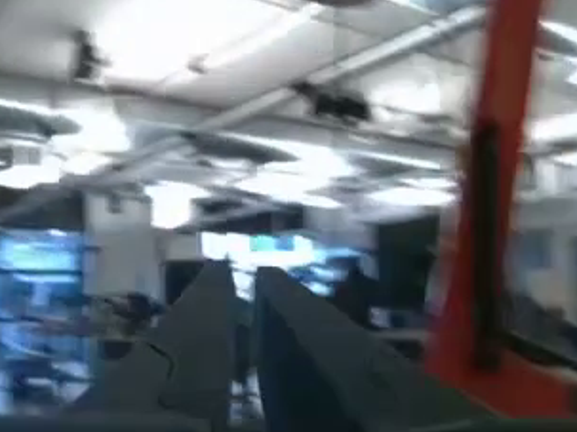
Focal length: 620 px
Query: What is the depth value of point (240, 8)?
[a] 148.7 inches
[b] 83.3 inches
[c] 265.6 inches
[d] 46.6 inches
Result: a
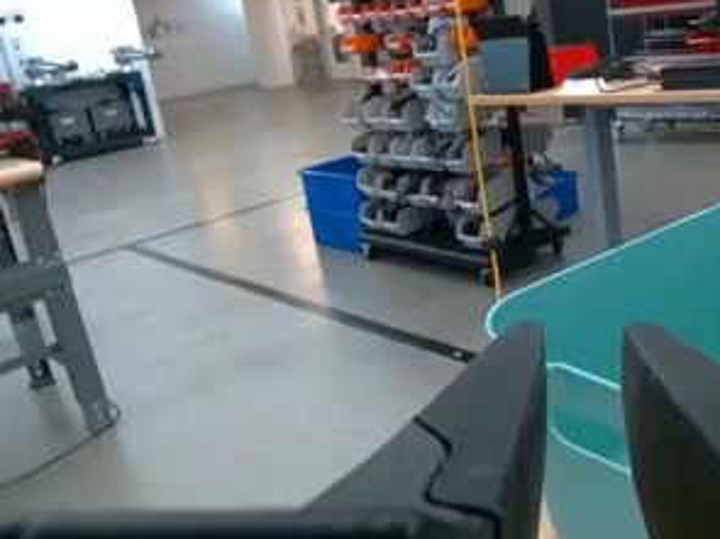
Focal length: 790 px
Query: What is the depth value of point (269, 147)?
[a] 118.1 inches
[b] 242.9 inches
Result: b
